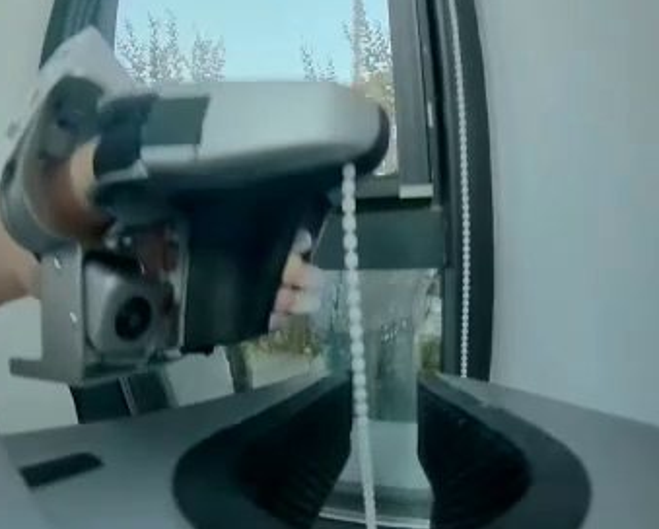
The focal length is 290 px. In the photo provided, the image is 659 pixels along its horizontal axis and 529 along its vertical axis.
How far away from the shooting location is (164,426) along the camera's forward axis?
0.050 meters

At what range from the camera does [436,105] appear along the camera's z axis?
9.69 inches

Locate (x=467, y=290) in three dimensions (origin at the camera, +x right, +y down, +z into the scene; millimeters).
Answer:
(115, 24, 230)

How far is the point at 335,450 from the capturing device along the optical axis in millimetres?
83

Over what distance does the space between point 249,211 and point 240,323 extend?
0.176 feet

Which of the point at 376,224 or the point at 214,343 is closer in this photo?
the point at 214,343

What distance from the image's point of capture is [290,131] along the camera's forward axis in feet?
0.327

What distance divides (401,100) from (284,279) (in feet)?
0.714

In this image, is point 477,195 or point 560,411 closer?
point 560,411

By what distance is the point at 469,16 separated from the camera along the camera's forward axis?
0.591 feet

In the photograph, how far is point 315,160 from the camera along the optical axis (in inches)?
4.10

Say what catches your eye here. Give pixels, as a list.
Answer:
- chain (352,325)

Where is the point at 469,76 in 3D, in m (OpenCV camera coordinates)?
(0.110, -0.153, 0.193)

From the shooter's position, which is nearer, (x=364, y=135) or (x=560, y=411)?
(x=560, y=411)

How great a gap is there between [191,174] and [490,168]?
0.212m

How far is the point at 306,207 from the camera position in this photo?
0.125 m

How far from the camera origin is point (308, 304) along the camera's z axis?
0.137 m

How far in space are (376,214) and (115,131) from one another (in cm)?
23.6
